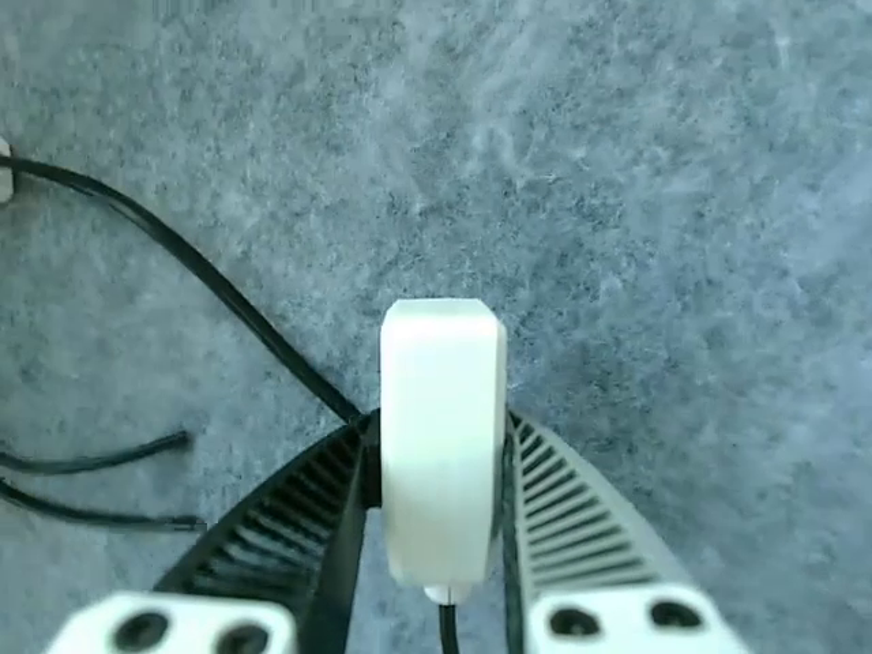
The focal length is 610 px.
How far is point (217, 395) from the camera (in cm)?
17.7
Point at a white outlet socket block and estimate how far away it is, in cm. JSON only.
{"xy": [439, 365], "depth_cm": 9.9}
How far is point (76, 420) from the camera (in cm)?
19.3
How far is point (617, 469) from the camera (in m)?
0.148
